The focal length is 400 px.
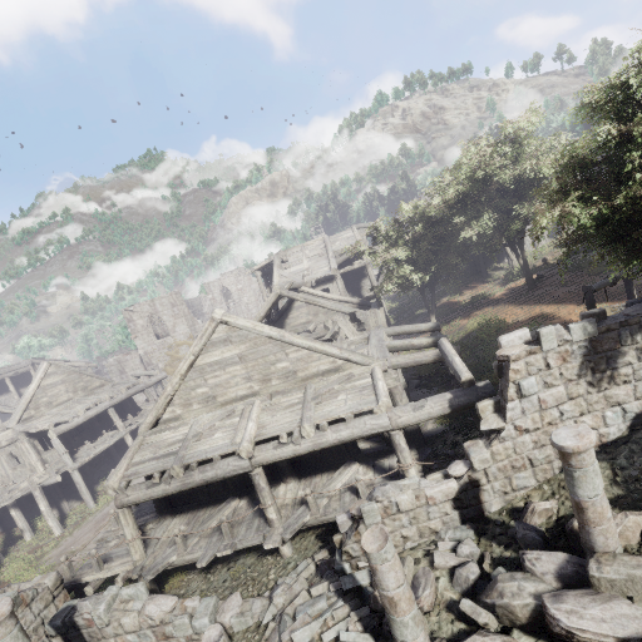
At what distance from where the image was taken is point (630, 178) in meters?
8.48

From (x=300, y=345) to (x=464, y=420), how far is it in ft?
19.7

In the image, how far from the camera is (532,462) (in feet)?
28.1

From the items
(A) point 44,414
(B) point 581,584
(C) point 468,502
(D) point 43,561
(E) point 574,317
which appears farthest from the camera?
(A) point 44,414

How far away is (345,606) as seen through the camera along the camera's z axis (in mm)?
8071

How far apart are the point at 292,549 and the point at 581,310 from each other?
14.6 m

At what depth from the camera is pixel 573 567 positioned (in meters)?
6.28

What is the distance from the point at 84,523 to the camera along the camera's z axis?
68.9ft

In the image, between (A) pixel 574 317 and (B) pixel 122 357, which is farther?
(B) pixel 122 357

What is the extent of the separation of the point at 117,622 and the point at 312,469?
21.7 ft

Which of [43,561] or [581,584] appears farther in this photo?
[43,561]

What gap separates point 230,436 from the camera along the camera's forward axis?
1212 centimetres

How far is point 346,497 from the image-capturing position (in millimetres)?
11587

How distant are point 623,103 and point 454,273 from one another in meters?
16.4

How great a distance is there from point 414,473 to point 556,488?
3.66 meters

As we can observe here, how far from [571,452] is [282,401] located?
8.86 m

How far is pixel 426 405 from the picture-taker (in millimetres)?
10678

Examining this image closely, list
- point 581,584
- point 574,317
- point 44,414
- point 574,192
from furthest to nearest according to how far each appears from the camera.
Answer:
1. point 44,414
2. point 574,317
3. point 574,192
4. point 581,584

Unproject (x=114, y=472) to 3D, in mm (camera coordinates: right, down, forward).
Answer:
(-6362, 4723, 12350)

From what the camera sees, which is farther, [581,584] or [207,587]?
[207,587]

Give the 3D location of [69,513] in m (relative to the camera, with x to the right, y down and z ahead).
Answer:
(-15.03, 11.63, 23.84)

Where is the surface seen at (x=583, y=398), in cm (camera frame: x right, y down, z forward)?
(568, 169, 834)

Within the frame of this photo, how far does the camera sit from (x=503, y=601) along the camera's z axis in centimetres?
615
